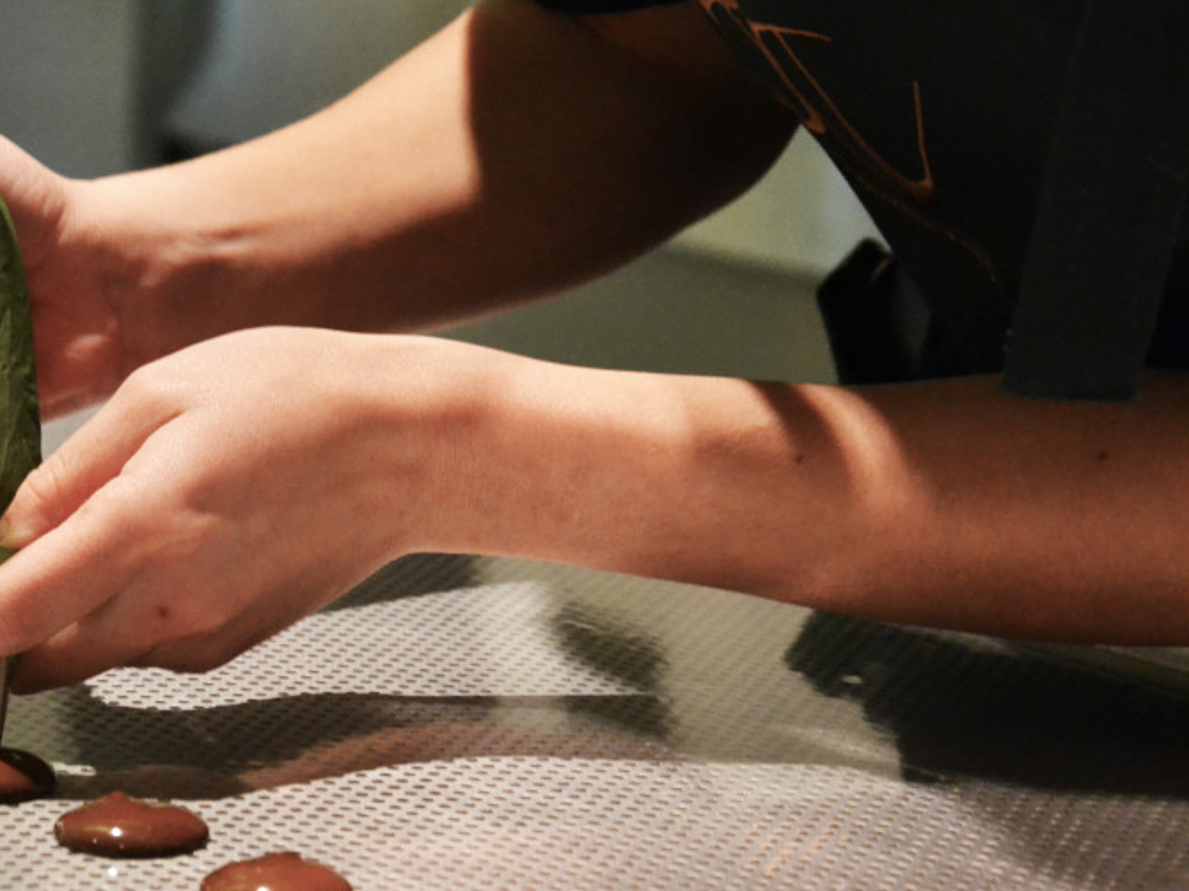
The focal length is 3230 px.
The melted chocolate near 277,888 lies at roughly 87.6cm from the camera.
